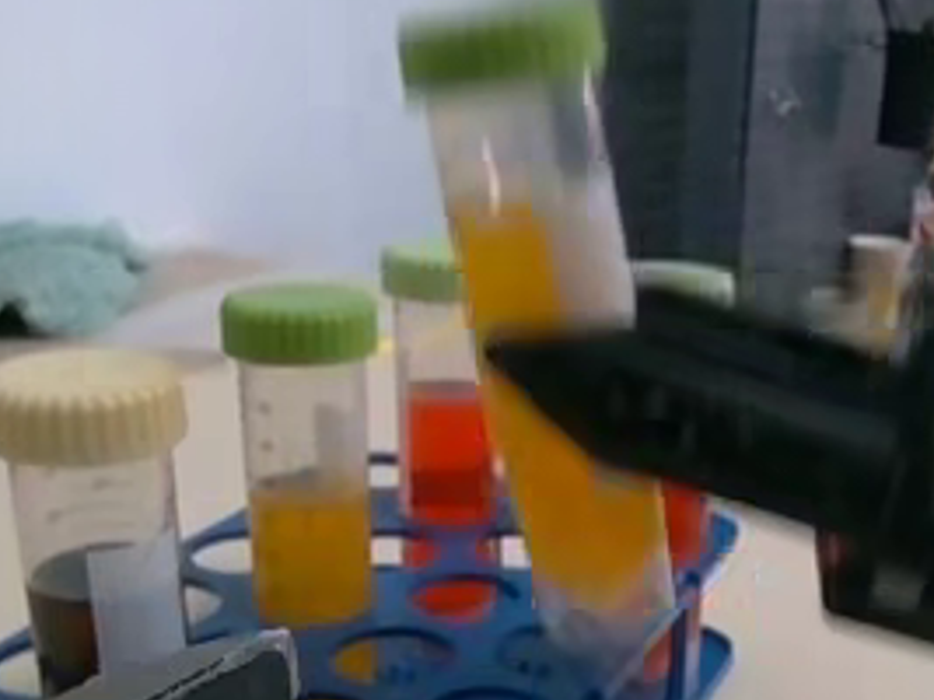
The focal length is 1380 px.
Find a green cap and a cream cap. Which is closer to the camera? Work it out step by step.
Green cap: at (274, 323), depth ~ 29.1 cm
Cream cap: at (64, 404), depth ~ 23.1 cm
Depths: 23.1 < 29.1
Closer: cream cap
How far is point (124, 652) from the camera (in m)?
0.251
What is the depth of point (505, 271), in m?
0.249
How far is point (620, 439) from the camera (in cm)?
25.6
